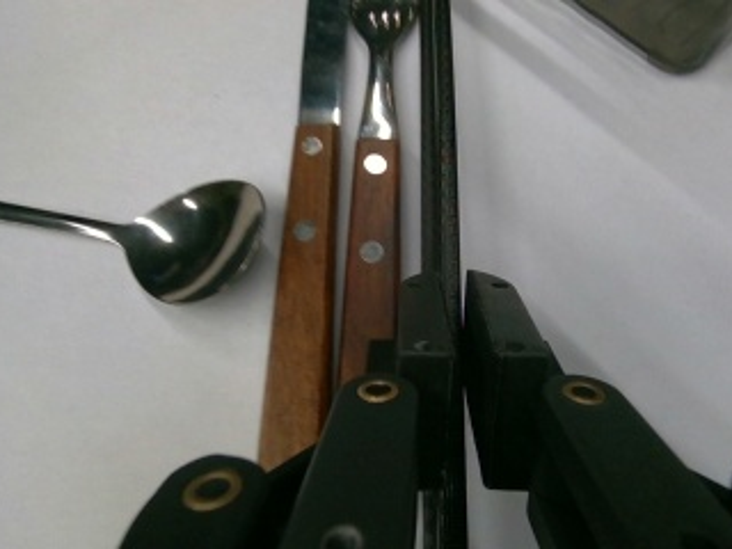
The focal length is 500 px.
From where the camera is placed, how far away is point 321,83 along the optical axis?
0.520 feet

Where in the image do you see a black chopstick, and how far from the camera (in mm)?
(440,147), 136 mm

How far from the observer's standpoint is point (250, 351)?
0.430ft

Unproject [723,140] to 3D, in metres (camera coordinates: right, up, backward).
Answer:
(0.108, 0.040, -0.141)

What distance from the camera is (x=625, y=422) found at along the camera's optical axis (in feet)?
0.196

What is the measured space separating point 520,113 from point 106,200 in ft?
0.422

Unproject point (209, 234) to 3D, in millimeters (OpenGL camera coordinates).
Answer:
(-39, 10, -128)

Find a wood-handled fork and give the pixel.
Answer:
(376,207)

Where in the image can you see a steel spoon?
(191, 239)

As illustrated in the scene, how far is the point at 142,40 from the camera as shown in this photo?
178mm

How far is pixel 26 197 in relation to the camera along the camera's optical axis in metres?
0.158

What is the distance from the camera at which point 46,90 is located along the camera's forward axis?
0.174m

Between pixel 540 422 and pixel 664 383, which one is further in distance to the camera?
pixel 664 383

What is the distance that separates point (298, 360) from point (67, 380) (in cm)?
6.3

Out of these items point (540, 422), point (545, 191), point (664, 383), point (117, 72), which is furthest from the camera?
point (117, 72)

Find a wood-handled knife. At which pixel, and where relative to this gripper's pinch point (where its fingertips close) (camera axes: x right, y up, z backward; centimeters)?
[305,241], offset (-3.3, 1.5, -2.1)

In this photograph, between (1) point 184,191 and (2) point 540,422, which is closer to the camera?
(2) point 540,422

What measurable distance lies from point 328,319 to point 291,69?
8.9 centimetres

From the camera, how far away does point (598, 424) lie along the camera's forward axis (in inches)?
2.35

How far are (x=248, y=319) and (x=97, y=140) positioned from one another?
0.082m

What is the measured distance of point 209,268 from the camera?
127mm
